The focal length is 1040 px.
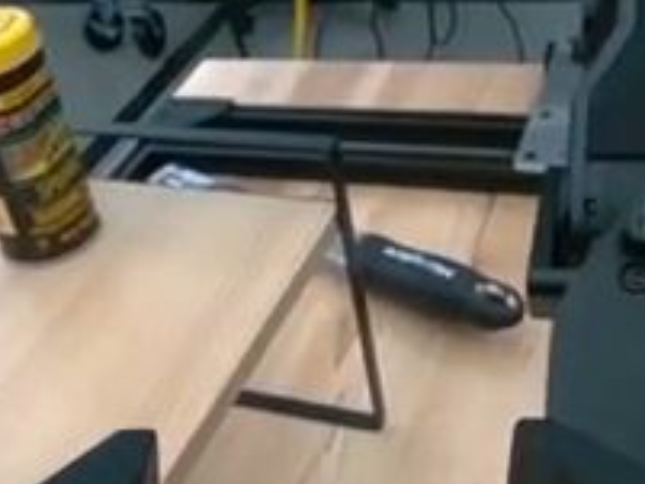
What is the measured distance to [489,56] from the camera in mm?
2405

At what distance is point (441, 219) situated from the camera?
73.2 centimetres

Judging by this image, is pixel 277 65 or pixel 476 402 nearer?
pixel 476 402

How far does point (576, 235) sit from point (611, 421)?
3.76 inches

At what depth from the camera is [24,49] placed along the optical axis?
43.6 centimetres

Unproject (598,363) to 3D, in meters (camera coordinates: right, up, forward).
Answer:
(0.051, -0.023, 0.196)

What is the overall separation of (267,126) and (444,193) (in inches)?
6.85

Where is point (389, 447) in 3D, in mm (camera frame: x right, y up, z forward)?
(35, -111, 560)

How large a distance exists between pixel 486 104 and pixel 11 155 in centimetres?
48.3

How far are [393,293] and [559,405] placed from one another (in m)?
0.462

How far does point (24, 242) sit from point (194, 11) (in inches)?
99.10

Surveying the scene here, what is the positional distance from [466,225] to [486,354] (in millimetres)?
133

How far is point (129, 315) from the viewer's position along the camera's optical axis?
43.9 centimetres

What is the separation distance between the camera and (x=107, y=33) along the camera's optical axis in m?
2.830

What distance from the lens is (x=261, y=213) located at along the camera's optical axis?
0.491 meters

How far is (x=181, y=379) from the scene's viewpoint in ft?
1.321

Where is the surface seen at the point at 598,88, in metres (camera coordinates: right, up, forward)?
(0.075, 0.042, 0.294)

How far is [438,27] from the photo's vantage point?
2.588 m

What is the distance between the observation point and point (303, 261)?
0.457 meters
